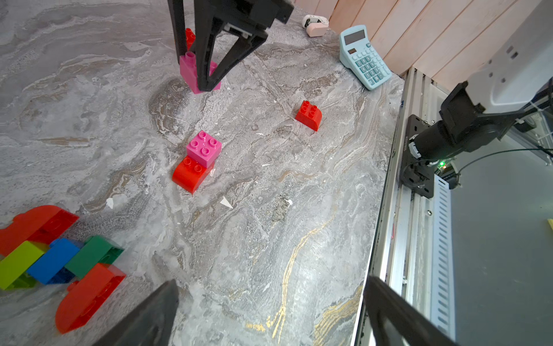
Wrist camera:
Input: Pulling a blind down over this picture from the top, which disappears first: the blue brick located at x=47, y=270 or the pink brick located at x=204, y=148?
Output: The pink brick
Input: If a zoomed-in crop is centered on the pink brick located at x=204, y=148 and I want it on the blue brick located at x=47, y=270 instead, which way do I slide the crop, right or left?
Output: Left
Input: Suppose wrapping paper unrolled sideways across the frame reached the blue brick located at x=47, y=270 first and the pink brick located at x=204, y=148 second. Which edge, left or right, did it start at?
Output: Left
